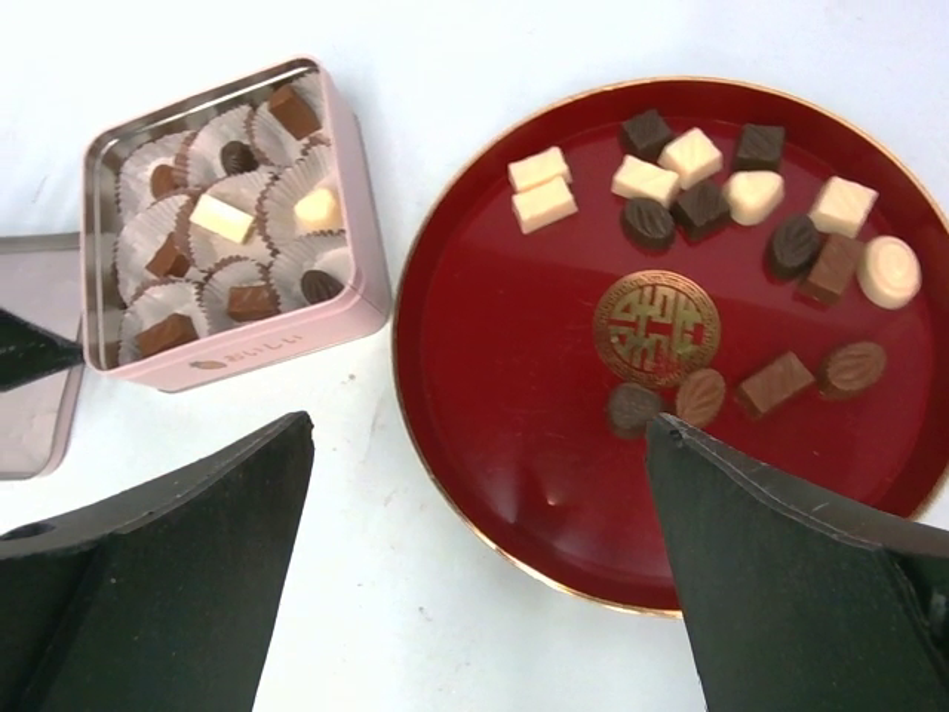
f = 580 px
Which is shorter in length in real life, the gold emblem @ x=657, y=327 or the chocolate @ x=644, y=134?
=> chocolate
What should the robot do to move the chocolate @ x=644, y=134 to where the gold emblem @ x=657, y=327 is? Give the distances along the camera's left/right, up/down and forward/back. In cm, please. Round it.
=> right 0, down 12, back 2
